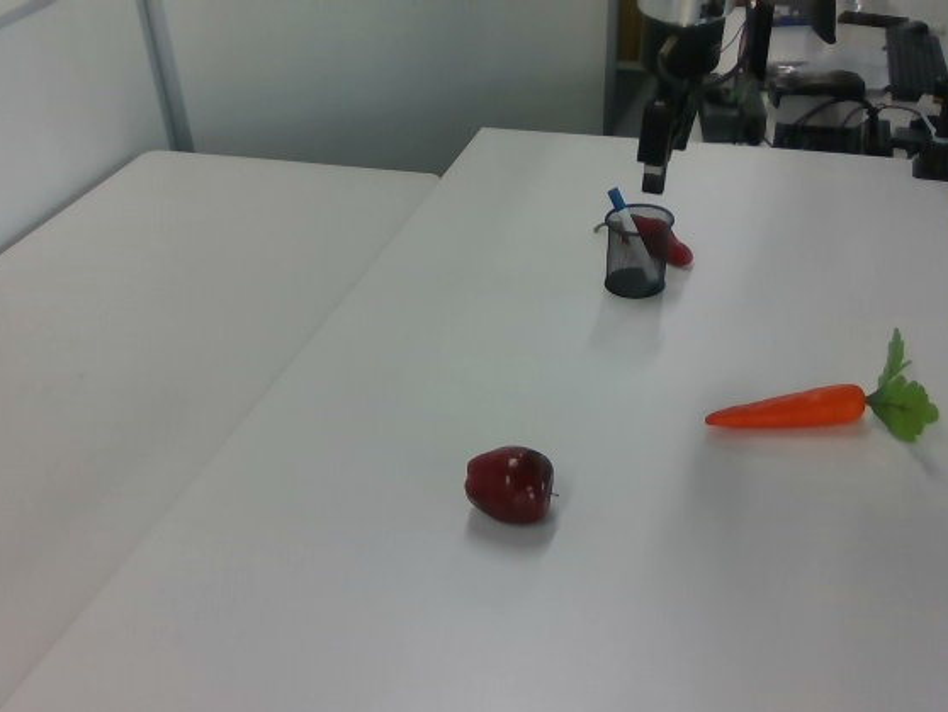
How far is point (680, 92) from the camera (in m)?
0.98
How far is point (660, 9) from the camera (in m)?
0.92
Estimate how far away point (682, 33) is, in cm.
93.3
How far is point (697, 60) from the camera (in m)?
0.95
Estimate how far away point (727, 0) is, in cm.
91.5
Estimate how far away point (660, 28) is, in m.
0.94
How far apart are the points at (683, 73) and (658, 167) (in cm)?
9.0
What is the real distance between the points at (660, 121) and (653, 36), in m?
0.08
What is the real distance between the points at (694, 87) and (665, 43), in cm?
7.8
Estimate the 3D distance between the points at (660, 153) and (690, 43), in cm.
10.0
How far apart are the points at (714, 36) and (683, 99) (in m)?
0.07
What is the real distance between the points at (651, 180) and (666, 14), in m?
0.16
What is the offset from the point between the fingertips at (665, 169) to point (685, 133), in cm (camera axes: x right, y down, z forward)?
2.4, -4.0, 1.2
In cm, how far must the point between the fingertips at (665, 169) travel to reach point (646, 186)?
5.8
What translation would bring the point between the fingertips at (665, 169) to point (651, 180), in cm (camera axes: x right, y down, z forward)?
-2.5, 2.3, -4.9
